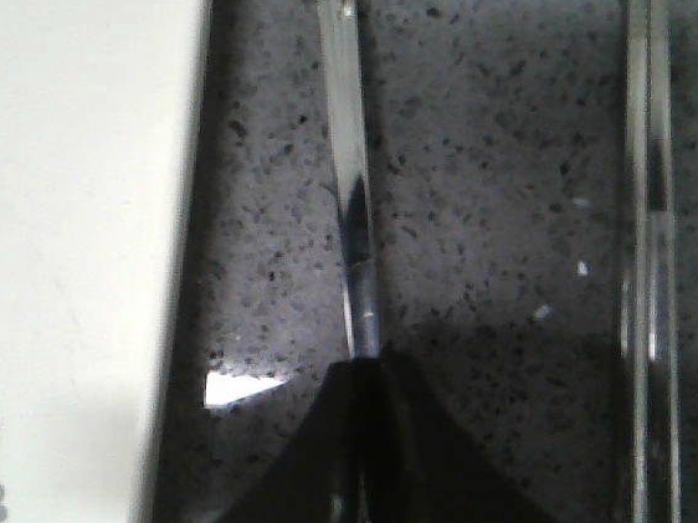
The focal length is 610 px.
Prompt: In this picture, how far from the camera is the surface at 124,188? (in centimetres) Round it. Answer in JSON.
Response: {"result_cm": 13}

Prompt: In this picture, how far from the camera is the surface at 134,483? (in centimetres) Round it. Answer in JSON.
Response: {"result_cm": 13}

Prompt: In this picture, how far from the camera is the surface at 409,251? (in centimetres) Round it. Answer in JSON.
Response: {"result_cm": 13}

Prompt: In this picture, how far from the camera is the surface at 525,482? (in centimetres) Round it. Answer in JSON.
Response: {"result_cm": 13}

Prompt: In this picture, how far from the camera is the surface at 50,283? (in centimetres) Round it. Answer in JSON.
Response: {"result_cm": 14}

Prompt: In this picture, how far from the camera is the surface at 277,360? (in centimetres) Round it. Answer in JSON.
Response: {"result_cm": 13}

